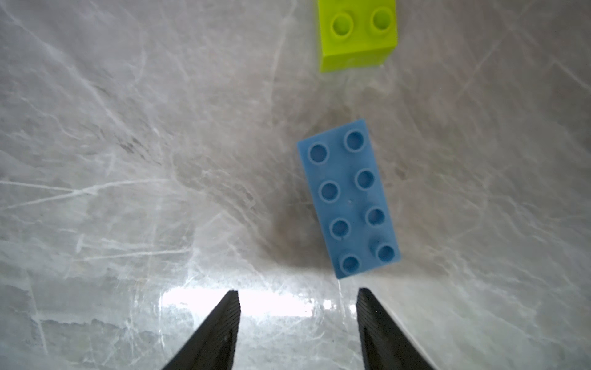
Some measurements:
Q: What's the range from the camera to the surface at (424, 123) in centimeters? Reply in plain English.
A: The image puts the surface at (424, 123) at a depth of 11 cm.
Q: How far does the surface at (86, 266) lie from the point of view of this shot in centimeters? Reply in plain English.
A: The distance from the camera to the surface at (86, 266) is 12 cm.
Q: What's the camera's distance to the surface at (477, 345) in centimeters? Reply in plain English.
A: The surface at (477, 345) lies at roughly 12 cm from the camera.
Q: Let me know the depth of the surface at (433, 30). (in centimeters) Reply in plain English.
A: The image puts the surface at (433, 30) at a depth of 10 cm.
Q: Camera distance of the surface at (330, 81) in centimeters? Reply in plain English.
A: The distance between the camera and the surface at (330, 81) comes out to 11 cm.
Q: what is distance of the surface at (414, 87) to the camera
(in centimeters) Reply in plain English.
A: The camera is separated from the surface at (414, 87) by 11 cm.
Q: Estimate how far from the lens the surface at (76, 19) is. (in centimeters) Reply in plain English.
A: The surface at (76, 19) sits 11 cm from the camera.
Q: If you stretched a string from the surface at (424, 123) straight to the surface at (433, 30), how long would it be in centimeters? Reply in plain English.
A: From the surface at (424, 123) to the surface at (433, 30) it is 4 cm.
